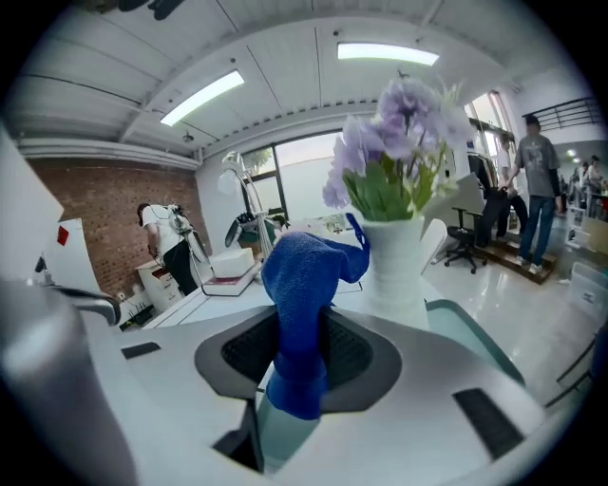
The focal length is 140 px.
Measured from the camera, the farther of the blue terry cloth seen at 298,286 and the white ceramic flower pot seen at 399,266 is the white ceramic flower pot.
The depth at the white worktop seen at 204,305 is 0.390 m.
Pixel 417,231 sits 0.100 m from the camera.
How much farther pixel 311,187 is than pixel 242,276 from the camera: 2.505 m.
The distance from the camera to pixel 298,110 is 2.199 m.
Pixel 333,139 has a depth from the camera of 2.663 m.
Depth comparison of pixel 286,329 and pixel 206,179: the farther is pixel 206,179.
